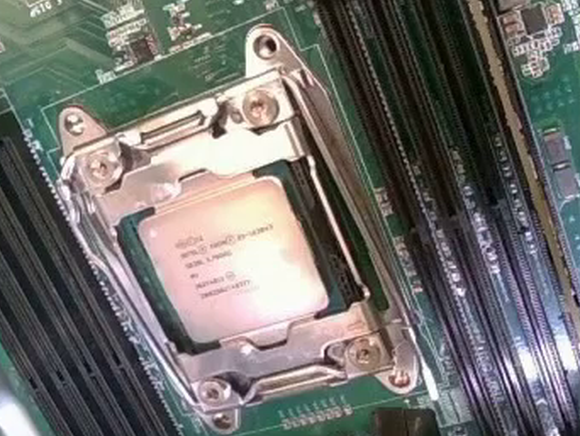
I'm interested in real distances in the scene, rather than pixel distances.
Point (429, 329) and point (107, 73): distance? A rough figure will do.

11 centimeters or so.

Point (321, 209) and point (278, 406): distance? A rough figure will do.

6 centimeters or so.

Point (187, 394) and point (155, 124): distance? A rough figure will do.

8 centimeters or so.

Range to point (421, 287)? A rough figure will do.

Its depth is about 17 centimeters.

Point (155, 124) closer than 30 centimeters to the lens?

Yep

